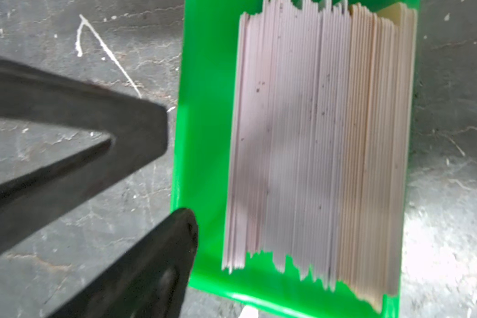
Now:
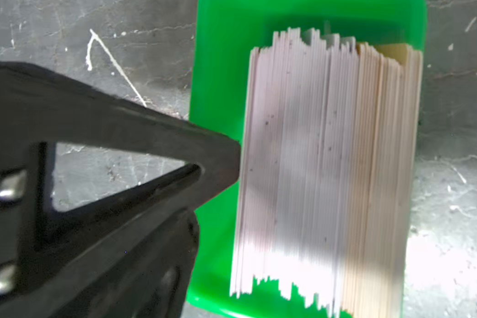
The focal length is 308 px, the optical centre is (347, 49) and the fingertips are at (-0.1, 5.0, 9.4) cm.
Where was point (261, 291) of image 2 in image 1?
[254, 265]
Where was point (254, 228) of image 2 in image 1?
[246, 198]
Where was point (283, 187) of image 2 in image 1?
[276, 155]
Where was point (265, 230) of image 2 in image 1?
[257, 200]
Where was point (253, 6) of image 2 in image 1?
out of view
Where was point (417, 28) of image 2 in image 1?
out of view
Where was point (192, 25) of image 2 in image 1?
[183, 4]
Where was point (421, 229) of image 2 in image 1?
[420, 205]
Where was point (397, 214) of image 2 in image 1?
[394, 177]
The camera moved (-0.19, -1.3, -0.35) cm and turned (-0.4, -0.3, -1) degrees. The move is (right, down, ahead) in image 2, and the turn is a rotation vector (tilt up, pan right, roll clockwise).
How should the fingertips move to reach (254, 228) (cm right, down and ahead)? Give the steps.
Same point in image 1: (246, 198)
Lens distortion: small, but non-square pixels can throw off triangulation
Depth ≈ 11.2 cm
Right of the camera ≈ -3.4 cm
Down from the camera ≈ 6.1 cm
Offset = (right, down, depth) - fingertips = (-3.4, 6.1, 11.2) - (-0.1, 5.0, 9.4) = (-3.3, 1.1, 1.8) cm
Between the fingers? maybe
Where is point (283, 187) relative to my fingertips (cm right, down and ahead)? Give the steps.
Same point in image 1: (276, 155)
Lens distortion: small, but non-square pixels can throw off triangulation
Depth ≈ 11.0 cm
Right of the camera ≈ -2.3 cm
Down from the camera ≈ 4.6 cm
Offset = (right, down, depth) - fingertips = (-2.3, 4.6, 11.0) - (-0.1, 5.0, 9.4) = (-2.2, -0.4, 1.6) cm
Between the fingers? no
